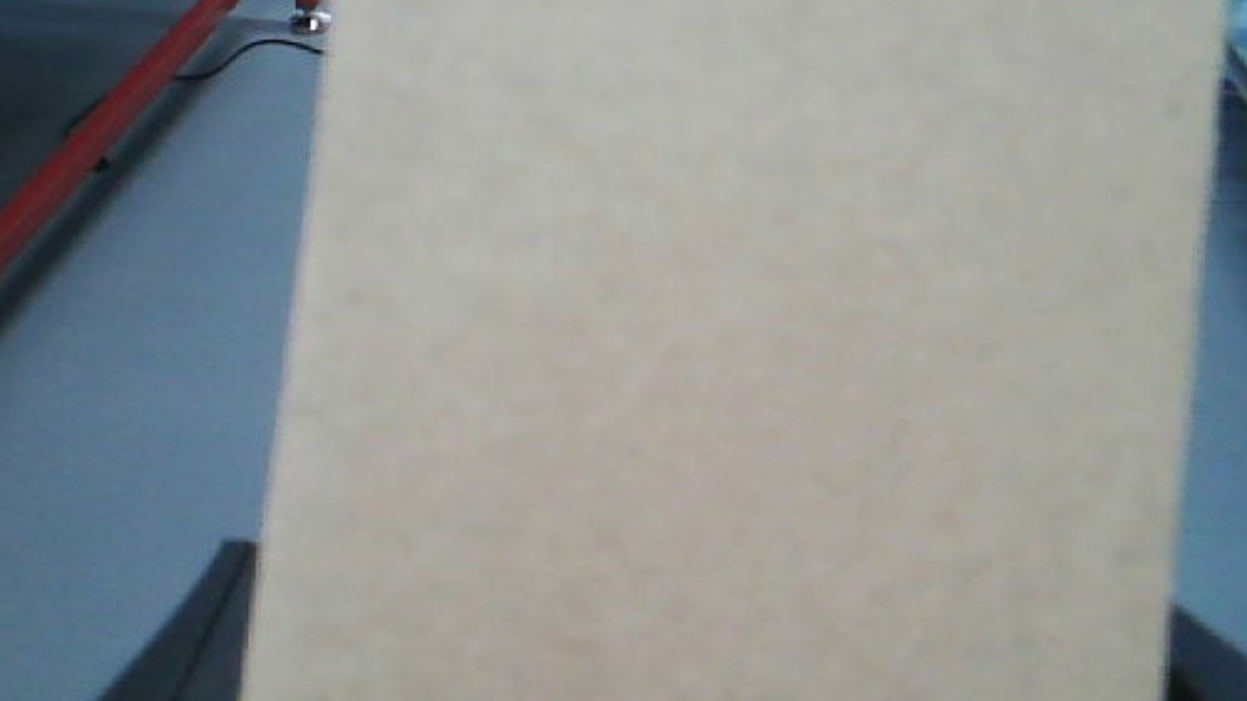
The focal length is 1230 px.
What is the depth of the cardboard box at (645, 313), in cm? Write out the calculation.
Actual span ≈ 5.5 cm
Edges: (299, 280), (1194, 367)
Span in the image = sqrt((1194 - 299)^2 + (367 - 280)^2) = 899 px
Distance from the camera = focal length * actual span / span in the image = 1230 * 5.5 / 899 = 7.5 cm
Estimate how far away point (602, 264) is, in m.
0.07
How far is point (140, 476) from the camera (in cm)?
128.1
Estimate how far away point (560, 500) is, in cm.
7.4
